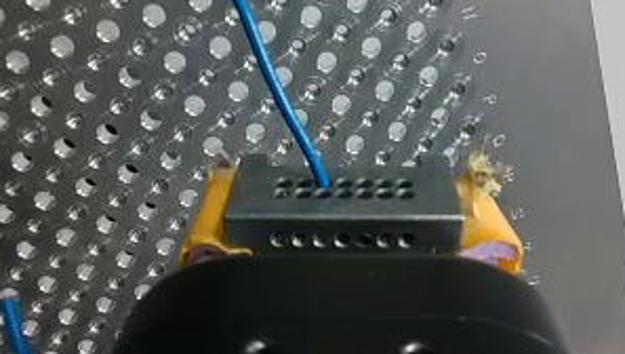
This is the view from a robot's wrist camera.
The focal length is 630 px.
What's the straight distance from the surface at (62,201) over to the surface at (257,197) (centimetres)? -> 19.9
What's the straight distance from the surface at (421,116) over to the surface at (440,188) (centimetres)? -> 16.2
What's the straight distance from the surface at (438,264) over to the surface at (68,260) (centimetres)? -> 25.9
